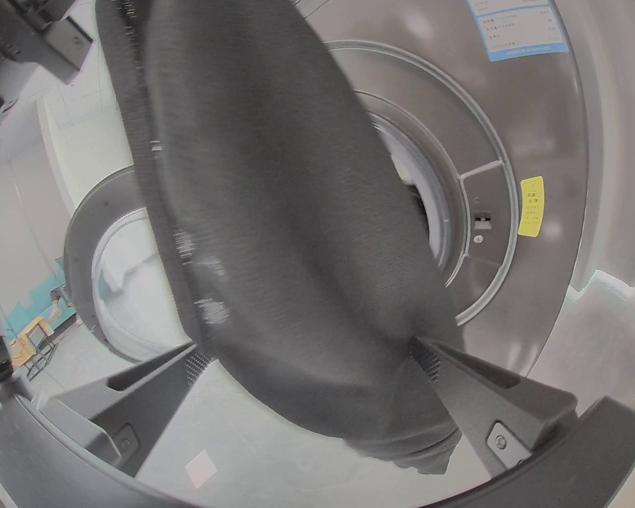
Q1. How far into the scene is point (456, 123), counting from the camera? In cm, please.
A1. 14.0 centimeters.

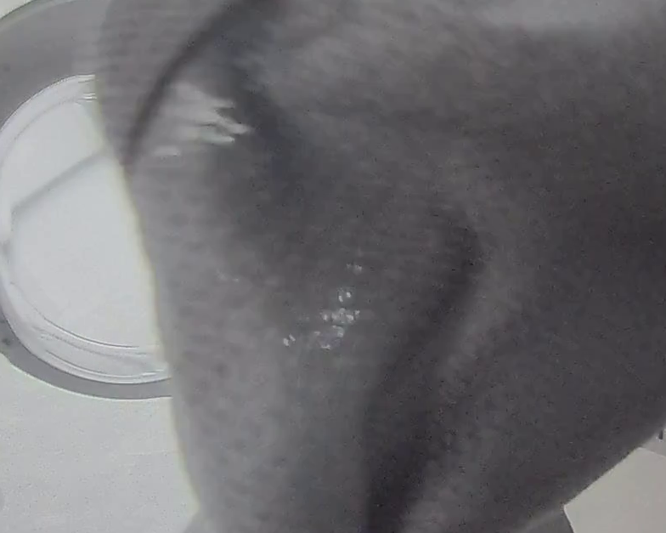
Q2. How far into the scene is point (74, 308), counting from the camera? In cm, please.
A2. 43.0 centimeters.

